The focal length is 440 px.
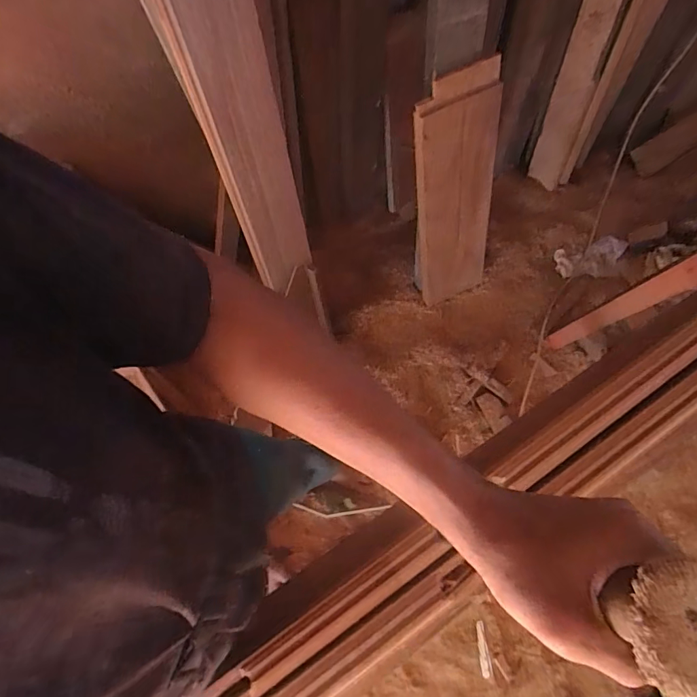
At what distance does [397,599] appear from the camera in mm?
456

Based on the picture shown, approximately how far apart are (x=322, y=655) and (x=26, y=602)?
366mm

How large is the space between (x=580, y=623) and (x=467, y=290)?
1148 millimetres

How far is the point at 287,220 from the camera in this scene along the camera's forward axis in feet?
2.830

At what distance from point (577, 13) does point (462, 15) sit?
42.6 centimetres

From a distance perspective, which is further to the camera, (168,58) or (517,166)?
(517,166)

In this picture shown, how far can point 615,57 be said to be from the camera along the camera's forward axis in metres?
1.017

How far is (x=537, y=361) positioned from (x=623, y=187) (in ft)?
1.837

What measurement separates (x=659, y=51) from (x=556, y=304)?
2.044ft

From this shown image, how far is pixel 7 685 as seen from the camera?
0.167 metres

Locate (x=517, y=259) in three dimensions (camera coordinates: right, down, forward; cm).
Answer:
(49.8, -26.1, 130.7)

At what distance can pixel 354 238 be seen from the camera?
131.1 cm

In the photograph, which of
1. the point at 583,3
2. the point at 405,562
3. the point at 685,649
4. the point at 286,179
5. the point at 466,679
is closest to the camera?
the point at 685,649

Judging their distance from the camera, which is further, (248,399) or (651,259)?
(651,259)

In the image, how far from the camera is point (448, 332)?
128.0 cm

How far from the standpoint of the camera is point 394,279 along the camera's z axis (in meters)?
1.307

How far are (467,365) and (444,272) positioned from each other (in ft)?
0.880

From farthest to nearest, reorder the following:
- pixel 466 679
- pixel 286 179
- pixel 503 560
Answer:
pixel 466 679
pixel 286 179
pixel 503 560

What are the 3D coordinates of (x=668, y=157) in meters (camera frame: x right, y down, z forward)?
(0.860, -0.513, 1.191)

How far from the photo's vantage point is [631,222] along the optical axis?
1290mm

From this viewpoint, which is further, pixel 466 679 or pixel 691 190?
pixel 691 190

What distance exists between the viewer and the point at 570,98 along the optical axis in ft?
3.678

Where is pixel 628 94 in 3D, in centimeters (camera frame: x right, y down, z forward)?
(69.2, -62.8, 109.7)
